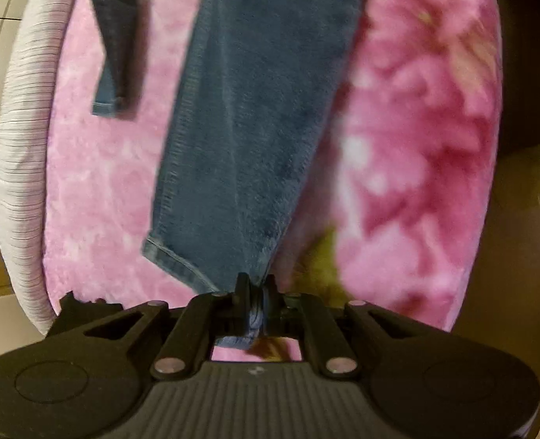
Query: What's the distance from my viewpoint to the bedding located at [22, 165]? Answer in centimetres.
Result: I'd estimate 52.1 cm.
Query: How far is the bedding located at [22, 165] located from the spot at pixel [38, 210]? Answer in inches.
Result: About 4.9 in, straight-line.
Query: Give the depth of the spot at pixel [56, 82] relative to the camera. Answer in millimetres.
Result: Around 509 mm.
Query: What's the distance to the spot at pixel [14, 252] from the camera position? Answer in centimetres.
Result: It's roughly 56.0 cm from the lens.
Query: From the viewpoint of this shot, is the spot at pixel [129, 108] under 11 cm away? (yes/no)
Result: no
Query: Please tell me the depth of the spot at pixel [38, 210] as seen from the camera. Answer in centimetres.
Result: Its depth is about 57.4 cm.
